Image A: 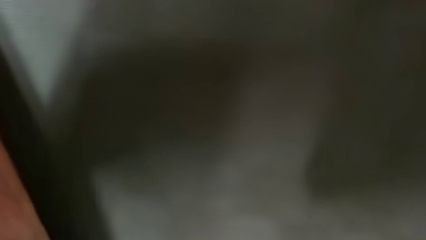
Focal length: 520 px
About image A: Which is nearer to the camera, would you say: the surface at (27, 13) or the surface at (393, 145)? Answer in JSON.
{"estimate": "surface at (27, 13)"}
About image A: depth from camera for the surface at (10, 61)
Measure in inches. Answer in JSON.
{"estimate_in": 3.9}
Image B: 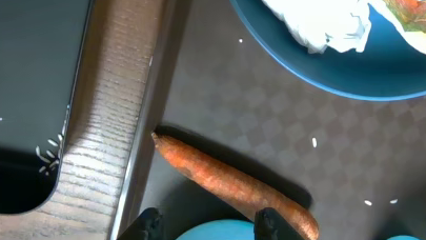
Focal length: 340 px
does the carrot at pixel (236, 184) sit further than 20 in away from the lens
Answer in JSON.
{"estimate": false}
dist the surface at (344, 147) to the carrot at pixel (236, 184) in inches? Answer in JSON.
{"estimate_in": 3.4}
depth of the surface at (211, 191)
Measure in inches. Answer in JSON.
{"estimate_in": 8.7}
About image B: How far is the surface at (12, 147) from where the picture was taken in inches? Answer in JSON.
{"estimate_in": 8.3}
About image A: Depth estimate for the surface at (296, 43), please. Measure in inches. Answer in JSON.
{"estimate_in": 4.3}
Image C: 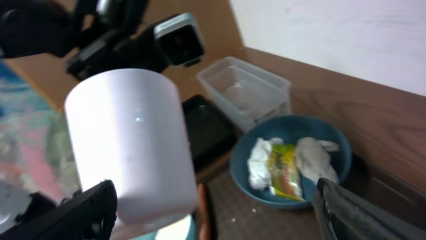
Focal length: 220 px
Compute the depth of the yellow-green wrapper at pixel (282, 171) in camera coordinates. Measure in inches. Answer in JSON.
{"estimate_in": 15.4}
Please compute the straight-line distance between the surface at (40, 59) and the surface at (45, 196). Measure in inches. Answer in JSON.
{"estimate_in": 20.3}
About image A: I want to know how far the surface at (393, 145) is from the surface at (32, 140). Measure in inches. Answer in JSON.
{"estimate_in": 3.0}
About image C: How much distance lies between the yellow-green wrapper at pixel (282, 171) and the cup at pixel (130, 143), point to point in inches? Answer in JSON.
{"estimate_in": 13.1}
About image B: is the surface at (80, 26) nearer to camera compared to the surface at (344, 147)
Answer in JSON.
{"estimate": true}
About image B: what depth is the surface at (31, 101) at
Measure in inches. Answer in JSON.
{"estimate_in": 8.1}
